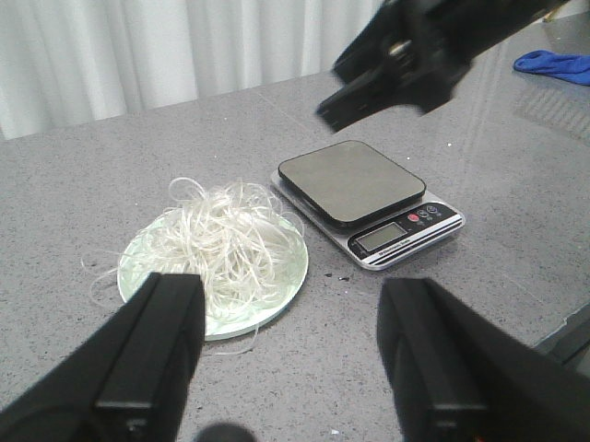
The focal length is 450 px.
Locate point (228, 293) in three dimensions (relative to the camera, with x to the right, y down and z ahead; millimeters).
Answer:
(-60, 83, 403)

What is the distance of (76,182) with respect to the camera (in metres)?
0.585

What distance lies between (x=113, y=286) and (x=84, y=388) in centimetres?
39.9

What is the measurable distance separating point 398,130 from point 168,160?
0.356 meters

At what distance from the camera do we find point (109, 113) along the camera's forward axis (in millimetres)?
739

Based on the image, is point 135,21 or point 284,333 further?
point 135,21

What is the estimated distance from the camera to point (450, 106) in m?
0.789

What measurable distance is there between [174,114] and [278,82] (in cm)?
22.6

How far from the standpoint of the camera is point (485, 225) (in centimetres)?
52.5

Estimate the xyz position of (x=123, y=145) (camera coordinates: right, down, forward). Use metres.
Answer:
(-0.253, -0.080, 0.667)

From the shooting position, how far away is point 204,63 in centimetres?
79.8

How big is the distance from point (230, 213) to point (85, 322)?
16.3 centimetres

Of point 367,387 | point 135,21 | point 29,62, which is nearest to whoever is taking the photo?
point 367,387

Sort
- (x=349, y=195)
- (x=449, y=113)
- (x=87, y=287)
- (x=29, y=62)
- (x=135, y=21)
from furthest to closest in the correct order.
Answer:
(x=449, y=113)
(x=135, y=21)
(x=29, y=62)
(x=349, y=195)
(x=87, y=287)

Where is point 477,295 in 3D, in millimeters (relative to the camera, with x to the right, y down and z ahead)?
(176, 91, 439)

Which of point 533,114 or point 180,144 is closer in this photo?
point 180,144

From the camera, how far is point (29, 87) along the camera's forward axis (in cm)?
67.2

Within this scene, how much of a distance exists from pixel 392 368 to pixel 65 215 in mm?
519

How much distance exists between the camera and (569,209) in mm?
551

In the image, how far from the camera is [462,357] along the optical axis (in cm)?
8.5

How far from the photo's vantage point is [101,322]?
0.407 metres

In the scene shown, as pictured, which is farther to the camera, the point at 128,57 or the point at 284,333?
the point at 128,57

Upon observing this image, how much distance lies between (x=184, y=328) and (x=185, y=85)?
74.2 cm
